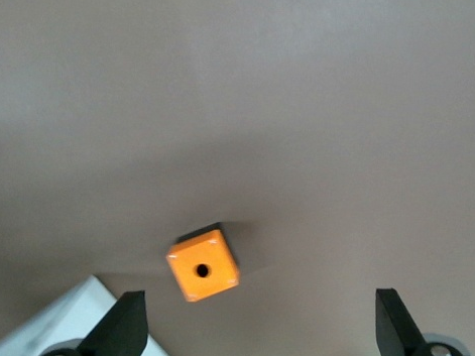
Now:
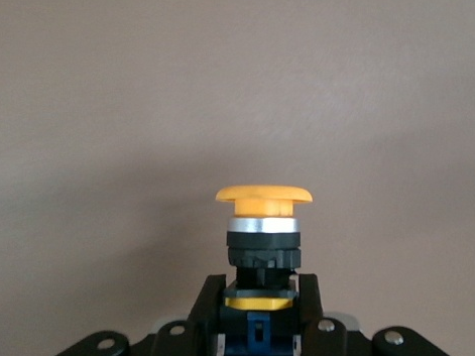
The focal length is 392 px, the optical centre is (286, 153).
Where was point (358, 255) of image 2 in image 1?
[293, 39]
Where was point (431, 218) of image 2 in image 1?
[337, 18]
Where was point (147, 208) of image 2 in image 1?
[173, 10]
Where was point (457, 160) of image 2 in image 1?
out of view
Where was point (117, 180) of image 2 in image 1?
out of view
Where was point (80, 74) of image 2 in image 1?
out of view
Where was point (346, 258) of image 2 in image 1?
[286, 41]
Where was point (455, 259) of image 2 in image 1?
[352, 44]
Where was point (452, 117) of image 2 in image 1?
out of view
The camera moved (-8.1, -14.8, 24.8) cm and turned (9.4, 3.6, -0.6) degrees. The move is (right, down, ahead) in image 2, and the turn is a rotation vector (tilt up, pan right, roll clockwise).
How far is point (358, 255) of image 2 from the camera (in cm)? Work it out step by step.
In image 1: (293, 39)
Lens distortion: small
With the camera's turn undone = (293, 39) rotated by (-9.4, -3.6, 0.6) degrees = (269, 106)
Disparity in y = 106 - 255 = -149 px
Pixels from centre = 106 - 153 = -47 px
Depth = (focal length * move down - pixels from centre * move ahead) / disparity = (392 * (-14.8) - (-47) * 24.8) / (-149) = (-5801.6 - (-1165.6)) / (-149) = -4636 / (-149) = 31.1 cm
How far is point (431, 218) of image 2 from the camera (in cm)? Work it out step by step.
In image 1: (337, 18)
Lens distortion: small
With the camera's turn undone = (337, 18) rotated by (-9.4, -3.6, 0.6) degrees = (312, 88)
Disparity in y = 88 - 218 = -130 px
Pixels from centre = 88 - 153 = -65 px
Depth = (focal length * move down - pixels from centre * move ahead) / disparity = (392 * (-14.8) - (-65) * 24.8) / (-130) = (-5801.6 - (-1612)) / (-130) = -4189.6 / (-130) = 32.2 cm
